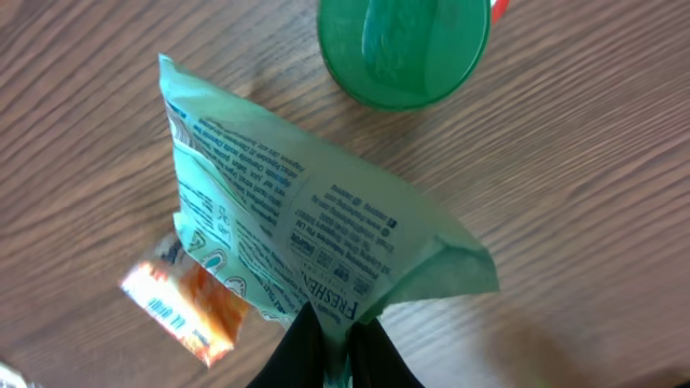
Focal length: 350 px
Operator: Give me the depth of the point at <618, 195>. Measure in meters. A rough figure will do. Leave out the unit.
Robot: 0.24
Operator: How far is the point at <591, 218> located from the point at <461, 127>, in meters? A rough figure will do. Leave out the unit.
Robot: 0.12
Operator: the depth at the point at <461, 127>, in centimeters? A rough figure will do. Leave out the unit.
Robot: 22
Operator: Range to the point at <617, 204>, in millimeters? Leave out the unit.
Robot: 240
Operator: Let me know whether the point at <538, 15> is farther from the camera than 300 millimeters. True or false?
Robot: false
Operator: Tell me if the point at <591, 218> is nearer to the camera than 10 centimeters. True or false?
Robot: false
